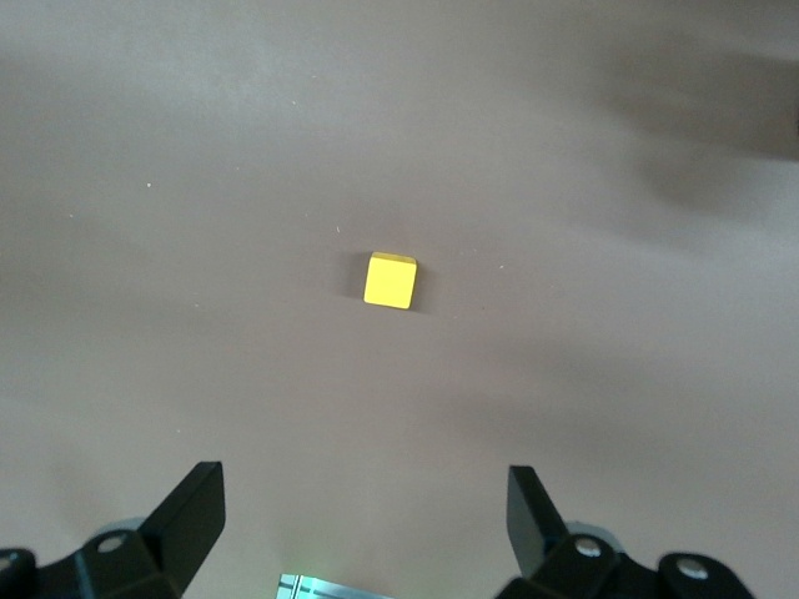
1. My hand camera: how far up or down to the yellow block from my aim? Answer in cm. Digits only. Use signs: + is down.
-4.8
2. Would the yellow block remain out ahead of the end effector after it moves 20 cm forward? Answer yes or no.
yes
3. By how much, and which way, is the yellow block off to the side of the gripper? Answer in cm. Digits only. Count right as positive.
+0.4
